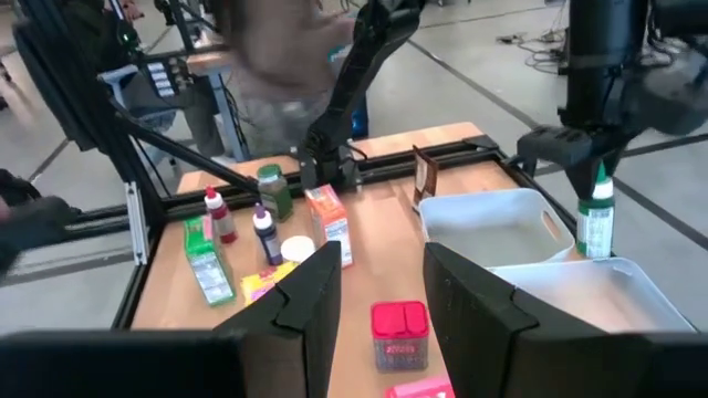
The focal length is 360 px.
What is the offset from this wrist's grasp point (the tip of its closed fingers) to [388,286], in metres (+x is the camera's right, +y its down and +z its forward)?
(0.046, 0.121, 0.444)

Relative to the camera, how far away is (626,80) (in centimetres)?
31.6

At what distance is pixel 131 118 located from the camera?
610mm

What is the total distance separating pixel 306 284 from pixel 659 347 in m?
0.06

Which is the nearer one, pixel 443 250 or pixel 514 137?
pixel 443 250

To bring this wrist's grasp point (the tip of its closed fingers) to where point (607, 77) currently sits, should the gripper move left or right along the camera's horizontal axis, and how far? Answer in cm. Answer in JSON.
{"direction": "right", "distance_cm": 21.8}

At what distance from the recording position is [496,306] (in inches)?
2.61

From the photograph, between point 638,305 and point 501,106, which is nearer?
point 638,305

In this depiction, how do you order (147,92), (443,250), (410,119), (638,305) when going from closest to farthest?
(443,250) → (638,305) → (147,92) → (410,119)

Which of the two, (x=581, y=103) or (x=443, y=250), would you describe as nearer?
(x=443, y=250)

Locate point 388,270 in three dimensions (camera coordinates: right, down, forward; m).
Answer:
(0.059, 0.119, 0.579)

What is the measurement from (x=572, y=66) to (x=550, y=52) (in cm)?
415.3

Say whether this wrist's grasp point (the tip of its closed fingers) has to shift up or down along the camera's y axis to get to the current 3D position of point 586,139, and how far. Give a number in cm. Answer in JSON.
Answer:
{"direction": "up", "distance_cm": 6.9}

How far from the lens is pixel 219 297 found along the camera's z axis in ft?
1.79

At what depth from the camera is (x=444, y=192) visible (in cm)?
71.9

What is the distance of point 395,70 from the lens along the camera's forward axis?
12.433 feet

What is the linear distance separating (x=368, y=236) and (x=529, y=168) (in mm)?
370

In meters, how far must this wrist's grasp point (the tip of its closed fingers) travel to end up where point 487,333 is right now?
0.04

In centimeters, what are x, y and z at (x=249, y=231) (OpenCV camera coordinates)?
(-19.7, 6.7, 68.7)

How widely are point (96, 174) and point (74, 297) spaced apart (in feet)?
4.17

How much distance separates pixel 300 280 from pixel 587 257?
1.502 ft

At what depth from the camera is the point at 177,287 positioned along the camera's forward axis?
59.3 centimetres

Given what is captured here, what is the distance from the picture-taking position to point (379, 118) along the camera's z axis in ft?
9.69

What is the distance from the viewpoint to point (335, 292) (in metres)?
0.09

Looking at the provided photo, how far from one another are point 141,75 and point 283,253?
6.041 feet

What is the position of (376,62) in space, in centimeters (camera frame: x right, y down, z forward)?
(3.5, -19.3, 51.7)

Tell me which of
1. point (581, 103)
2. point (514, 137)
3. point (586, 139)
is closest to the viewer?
point (586, 139)
